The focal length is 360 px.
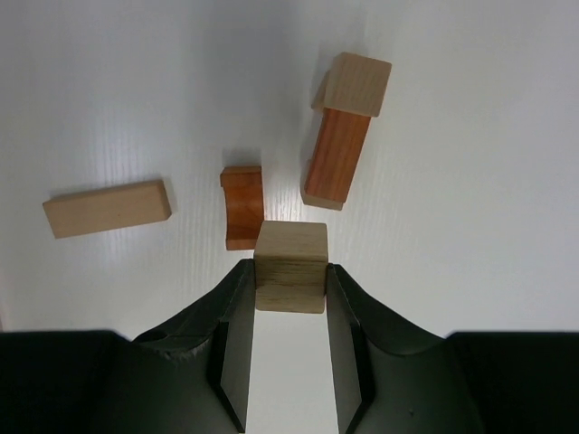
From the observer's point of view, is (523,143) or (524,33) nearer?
(524,33)

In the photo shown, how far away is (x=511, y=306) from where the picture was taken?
0.34m

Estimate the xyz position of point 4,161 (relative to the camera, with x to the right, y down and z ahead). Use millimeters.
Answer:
(-221, -46, 267)

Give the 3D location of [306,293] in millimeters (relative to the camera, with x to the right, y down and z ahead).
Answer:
(4, 30, 147)

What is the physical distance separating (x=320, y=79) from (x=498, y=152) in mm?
161

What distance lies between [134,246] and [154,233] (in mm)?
21

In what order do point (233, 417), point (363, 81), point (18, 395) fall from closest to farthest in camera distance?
point (18, 395) → point (233, 417) → point (363, 81)

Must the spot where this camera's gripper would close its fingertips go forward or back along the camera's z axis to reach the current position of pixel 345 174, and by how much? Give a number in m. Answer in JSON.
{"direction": "forward", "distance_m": 0.097}

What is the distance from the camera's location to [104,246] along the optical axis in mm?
293

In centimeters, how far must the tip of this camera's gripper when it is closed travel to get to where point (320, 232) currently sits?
2.3

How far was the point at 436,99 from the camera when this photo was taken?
0.28 m

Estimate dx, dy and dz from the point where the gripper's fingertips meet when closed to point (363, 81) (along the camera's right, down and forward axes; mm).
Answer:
(40, -100, 50)

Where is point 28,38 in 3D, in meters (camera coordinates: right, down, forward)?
(-0.185, -0.126, 0.243)

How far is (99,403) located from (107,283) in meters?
0.31

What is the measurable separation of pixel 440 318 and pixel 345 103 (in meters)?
0.24

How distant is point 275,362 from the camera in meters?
0.34

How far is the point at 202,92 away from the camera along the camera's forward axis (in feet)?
0.86

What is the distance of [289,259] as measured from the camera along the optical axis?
14.0cm

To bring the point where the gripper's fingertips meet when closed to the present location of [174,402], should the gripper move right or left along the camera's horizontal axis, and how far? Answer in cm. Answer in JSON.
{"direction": "left", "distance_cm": 1.6}

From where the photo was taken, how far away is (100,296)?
12.09 inches

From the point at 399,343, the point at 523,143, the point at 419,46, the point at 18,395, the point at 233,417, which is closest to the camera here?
the point at 18,395

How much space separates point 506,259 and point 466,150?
0.11 metres

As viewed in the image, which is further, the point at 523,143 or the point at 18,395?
the point at 523,143

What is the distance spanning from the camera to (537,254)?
1.077ft

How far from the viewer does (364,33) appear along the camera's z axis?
0.850 ft

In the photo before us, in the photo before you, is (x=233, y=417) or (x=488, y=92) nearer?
(x=233, y=417)

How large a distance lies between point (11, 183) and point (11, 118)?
5.0 centimetres
